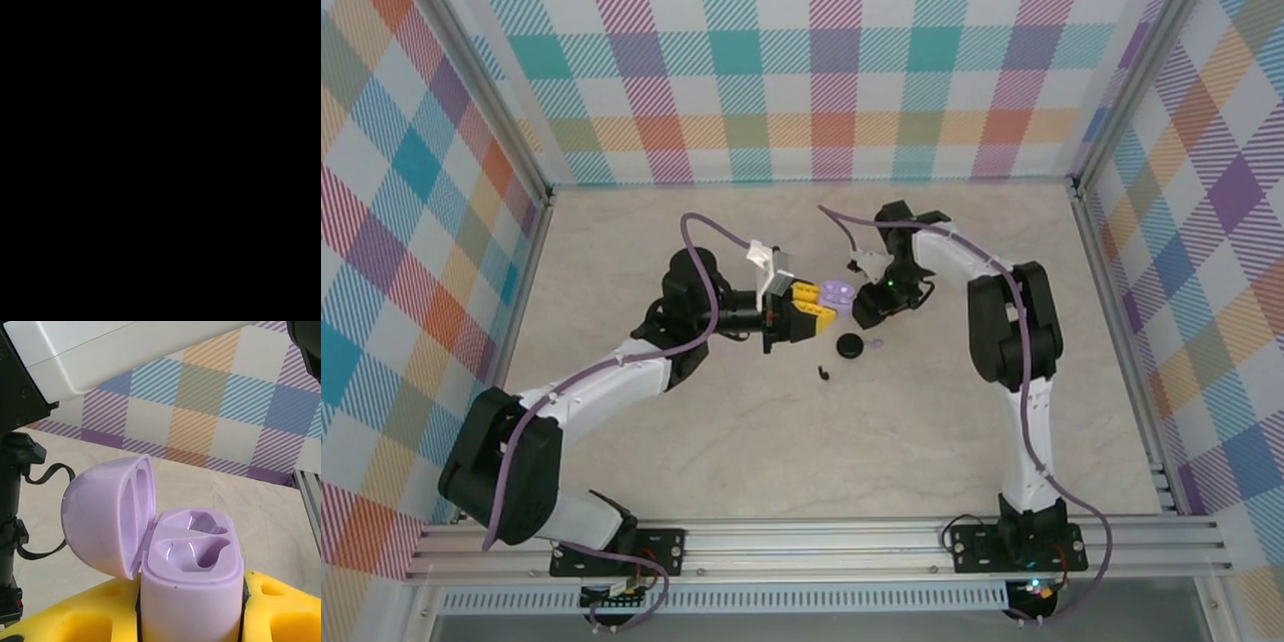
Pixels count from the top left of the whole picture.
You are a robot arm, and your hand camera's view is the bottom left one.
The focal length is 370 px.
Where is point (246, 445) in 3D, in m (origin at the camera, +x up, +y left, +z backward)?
(0.073, -0.171, -0.717)

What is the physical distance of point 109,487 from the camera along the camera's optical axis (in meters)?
0.079

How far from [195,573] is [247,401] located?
642mm

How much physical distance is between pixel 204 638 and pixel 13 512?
0.220 metres

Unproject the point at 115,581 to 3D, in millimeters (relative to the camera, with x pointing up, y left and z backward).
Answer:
(-23, 10, -87)

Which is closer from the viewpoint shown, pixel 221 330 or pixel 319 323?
pixel 221 330

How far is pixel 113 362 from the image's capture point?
201 mm

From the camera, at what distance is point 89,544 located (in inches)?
3.16

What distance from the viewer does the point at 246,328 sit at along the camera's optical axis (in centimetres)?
60.1

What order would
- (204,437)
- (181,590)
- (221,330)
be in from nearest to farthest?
(181,590) < (221,330) < (204,437)

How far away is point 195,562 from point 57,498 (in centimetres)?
48.0

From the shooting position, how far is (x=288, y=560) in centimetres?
50.2

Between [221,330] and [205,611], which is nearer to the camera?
[205,611]

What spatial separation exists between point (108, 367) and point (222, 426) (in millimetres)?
526

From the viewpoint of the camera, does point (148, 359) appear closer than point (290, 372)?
Yes

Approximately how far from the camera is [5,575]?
269 mm

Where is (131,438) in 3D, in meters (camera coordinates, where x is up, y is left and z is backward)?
(0.088, 0.058, -0.749)

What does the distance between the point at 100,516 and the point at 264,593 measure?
40 mm

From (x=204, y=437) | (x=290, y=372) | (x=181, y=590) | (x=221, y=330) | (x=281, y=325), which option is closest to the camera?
(x=181, y=590)

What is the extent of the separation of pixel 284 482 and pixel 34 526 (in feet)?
1.634

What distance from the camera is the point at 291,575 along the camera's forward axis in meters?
0.479

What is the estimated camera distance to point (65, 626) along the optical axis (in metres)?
0.073

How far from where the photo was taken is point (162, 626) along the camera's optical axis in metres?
0.071
